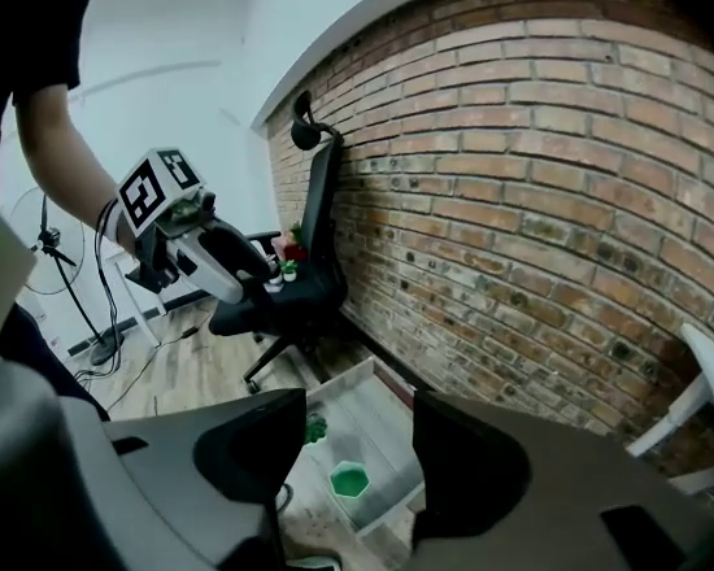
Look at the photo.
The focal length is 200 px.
(1) I want the one farther from the camera, pixel (317, 147) or pixel (467, 127).
Solution: pixel (317, 147)
(2) How far does the camera sit from pixel (370, 395) (centimetres)? Roughly is fine.
Solution: about 50 centimetres
(3) How far is pixel (282, 208) located from pixel (317, 147) (centimetres)? Roughly is fine.
Solution: about 83 centimetres
(4) i need the depth for pixel (282, 208)
I need it in centimetres. Roughly is fine.
Solution: about 160 centimetres
(5) I'm trying to tell which is farther from the camera, pixel (284, 255) or pixel (365, 389).
Solution: pixel (284, 255)
(6) Checking: how far is pixel (266, 136) from my camera right now (centimetres)? Roughly is fine.
Solution: about 145 centimetres
(7) What distance is there between pixel (266, 136) and pixel (284, 255) (centimetres)? Roughly is fine.
Solution: about 125 centimetres
